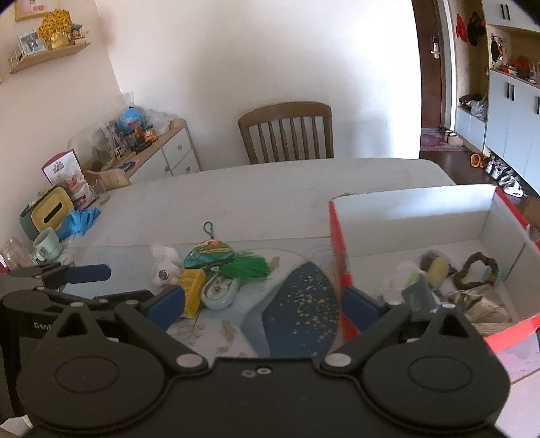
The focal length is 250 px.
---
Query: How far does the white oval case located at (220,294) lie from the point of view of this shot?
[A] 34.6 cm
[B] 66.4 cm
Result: A
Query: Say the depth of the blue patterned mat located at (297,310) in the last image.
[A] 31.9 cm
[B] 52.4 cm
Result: A
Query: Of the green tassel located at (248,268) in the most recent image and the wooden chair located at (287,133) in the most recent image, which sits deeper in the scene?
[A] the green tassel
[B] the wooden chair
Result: B
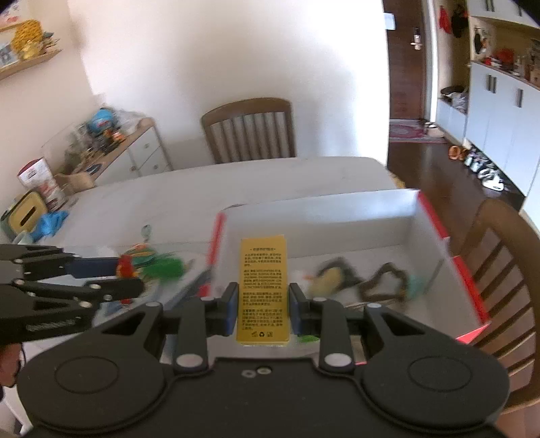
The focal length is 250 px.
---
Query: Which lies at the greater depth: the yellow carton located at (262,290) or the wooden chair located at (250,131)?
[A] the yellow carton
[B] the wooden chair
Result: B
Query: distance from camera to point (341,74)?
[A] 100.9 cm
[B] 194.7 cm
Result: A
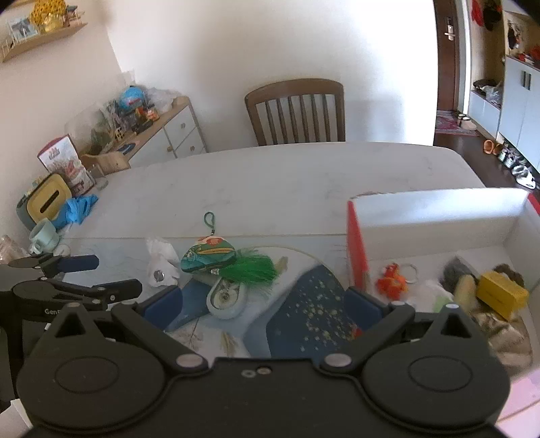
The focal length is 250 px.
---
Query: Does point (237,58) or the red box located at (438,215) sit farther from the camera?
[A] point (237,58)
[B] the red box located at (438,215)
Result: A
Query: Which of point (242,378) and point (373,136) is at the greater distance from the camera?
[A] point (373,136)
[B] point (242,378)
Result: A
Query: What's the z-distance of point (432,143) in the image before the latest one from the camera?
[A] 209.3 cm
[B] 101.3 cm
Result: A
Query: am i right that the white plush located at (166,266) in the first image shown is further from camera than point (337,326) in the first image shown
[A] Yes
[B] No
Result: A
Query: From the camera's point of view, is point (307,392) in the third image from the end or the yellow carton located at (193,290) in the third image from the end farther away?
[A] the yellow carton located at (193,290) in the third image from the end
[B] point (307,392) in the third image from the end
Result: A
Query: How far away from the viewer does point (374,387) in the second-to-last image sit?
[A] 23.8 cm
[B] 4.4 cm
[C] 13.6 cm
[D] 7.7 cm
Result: B
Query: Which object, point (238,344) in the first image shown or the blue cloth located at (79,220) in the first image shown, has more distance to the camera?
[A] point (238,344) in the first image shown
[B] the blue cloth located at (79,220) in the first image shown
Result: B
